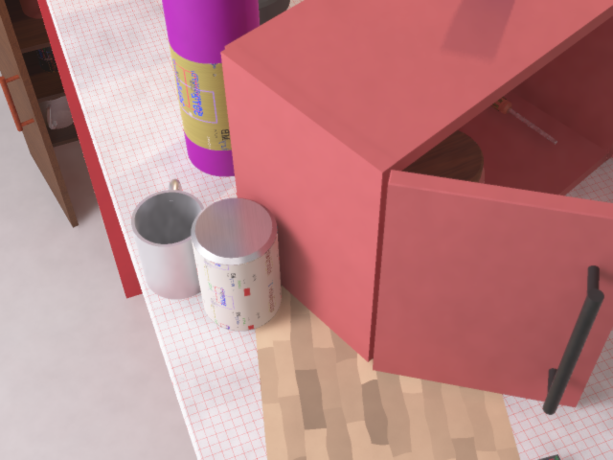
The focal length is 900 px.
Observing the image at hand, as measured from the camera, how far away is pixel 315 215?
728 mm

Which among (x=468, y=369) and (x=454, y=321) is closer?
(x=454, y=321)

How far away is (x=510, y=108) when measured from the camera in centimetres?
98.1

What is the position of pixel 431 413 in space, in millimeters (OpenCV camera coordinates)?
(108, 158, 779)

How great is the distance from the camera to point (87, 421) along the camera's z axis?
167.7 centimetres

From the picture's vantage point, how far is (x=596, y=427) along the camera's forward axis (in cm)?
76.8

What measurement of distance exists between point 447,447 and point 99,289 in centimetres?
123.5

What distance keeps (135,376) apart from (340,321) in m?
1.015

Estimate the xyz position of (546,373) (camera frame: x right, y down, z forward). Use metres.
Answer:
(0.198, 0.118, 0.746)

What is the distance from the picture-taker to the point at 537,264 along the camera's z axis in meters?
0.640

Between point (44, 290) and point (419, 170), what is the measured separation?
126.0cm

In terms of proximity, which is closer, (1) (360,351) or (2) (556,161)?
(1) (360,351)

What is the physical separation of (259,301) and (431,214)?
0.231 meters

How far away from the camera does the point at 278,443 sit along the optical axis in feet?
2.504

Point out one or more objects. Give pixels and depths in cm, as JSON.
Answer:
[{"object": "mug", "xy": [168, 227], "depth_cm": 87.2}, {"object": "can", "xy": [238, 263], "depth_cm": 75.0}]

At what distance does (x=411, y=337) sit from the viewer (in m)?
0.749

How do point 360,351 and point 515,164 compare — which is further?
point 515,164

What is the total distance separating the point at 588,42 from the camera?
890mm
